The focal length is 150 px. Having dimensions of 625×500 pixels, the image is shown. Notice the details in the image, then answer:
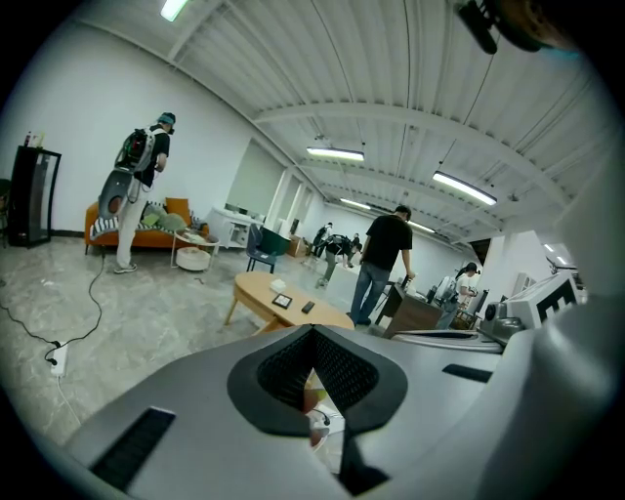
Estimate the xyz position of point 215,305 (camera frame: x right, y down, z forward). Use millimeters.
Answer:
(-941, 528, 1260)

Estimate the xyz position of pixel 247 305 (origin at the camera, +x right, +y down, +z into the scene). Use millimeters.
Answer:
(-458, 387, 985)

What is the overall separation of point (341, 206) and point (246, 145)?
3.88 m

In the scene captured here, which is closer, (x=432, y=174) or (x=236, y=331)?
(x=236, y=331)

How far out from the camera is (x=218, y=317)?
1.12 metres

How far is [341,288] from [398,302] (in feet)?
3.49

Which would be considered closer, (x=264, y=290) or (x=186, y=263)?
(x=264, y=290)

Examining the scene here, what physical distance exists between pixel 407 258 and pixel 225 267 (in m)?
2.60

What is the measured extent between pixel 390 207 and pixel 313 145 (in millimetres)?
3220

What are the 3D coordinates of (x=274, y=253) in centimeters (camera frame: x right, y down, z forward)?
(-88.5, 4.3, 355.5)

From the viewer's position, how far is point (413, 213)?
13.705ft

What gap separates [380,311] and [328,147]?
337.8 cm

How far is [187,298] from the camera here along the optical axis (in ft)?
3.75

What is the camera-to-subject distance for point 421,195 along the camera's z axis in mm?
3160

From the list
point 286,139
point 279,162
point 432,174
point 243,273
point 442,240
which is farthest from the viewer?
point 442,240

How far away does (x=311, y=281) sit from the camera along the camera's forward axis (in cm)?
309.1

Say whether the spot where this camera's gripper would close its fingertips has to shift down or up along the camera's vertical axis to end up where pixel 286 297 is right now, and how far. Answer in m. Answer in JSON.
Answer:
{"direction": "down", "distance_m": 0.290}

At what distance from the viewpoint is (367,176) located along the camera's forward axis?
316.0 cm

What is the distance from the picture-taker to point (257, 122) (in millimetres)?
2285

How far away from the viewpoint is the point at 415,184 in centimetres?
270.9

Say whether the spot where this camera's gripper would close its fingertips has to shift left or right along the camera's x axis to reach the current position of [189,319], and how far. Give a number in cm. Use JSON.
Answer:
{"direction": "left", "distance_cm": 99.1}

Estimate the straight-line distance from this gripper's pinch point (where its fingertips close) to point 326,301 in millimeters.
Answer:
2433

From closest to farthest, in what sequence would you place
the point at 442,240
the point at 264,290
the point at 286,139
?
the point at 264,290 < the point at 286,139 < the point at 442,240

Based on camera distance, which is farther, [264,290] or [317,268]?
[317,268]

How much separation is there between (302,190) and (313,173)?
744 mm

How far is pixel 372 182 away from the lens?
3.75m

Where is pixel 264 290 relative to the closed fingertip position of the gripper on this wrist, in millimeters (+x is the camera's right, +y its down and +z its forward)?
(-362, 241, 958)
